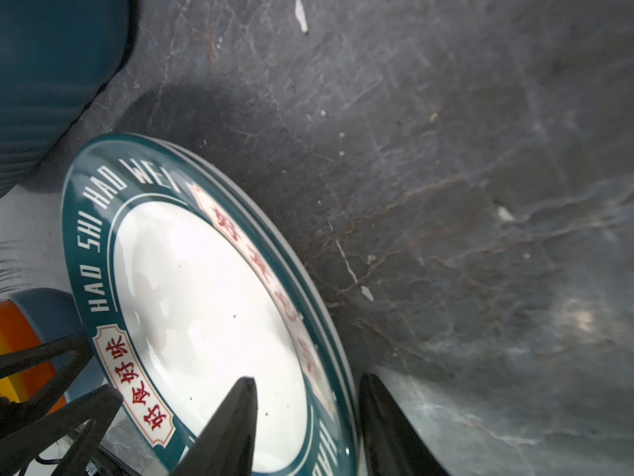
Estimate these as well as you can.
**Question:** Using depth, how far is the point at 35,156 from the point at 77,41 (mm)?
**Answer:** 133

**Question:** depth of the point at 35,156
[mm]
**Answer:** 178

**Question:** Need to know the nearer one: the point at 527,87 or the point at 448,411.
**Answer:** point at 527,87

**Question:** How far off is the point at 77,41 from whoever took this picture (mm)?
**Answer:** 99

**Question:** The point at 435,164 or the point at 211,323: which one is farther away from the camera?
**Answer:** point at 211,323

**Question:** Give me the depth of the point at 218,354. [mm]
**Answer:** 143

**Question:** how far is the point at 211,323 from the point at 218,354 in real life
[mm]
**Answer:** 18

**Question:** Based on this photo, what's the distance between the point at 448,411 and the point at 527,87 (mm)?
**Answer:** 97

